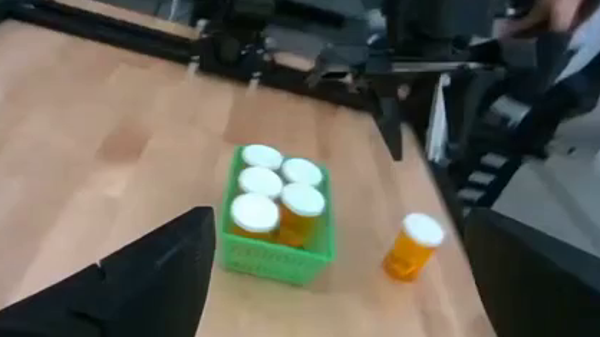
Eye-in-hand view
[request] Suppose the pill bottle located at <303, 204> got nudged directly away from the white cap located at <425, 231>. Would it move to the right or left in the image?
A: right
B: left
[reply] B
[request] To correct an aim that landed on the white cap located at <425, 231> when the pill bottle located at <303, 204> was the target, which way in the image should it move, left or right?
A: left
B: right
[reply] A
